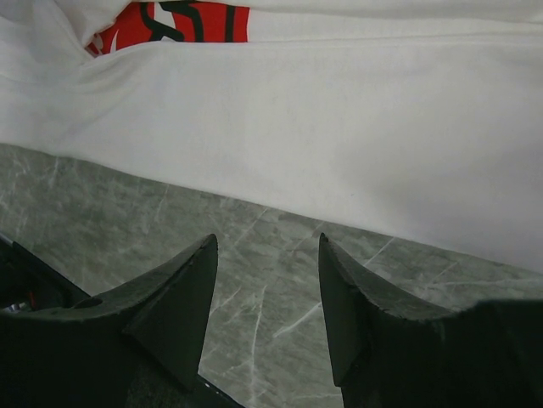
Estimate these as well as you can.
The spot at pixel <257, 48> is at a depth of 0.209 meters.
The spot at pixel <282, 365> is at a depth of 0.287 meters.
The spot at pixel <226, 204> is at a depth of 0.262 meters.
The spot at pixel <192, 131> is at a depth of 0.250 meters.
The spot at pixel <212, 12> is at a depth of 0.216 meters.
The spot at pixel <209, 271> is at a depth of 0.132 meters.
